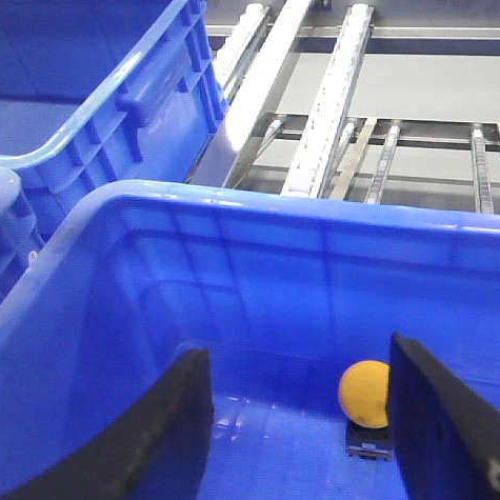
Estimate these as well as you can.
If this photo were printed as a transparency, would the yellow-orange mushroom-head button located at <362, 386> appear on the left or right when viewed face-down?
=> Left
If this image were split down the middle into two tiles, which tile would hold the yellow-orange mushroom-head button located at <362, 386>, right or left?
=> Right
Rotating the image by a full turn, which half holds the large blue ribbed crate located at <140, 118>, left or right?
=> Left
Would someone who claims the large blue ribbed crate located at <140, 118> lies right of the image centre be mistaken?
=> Yes
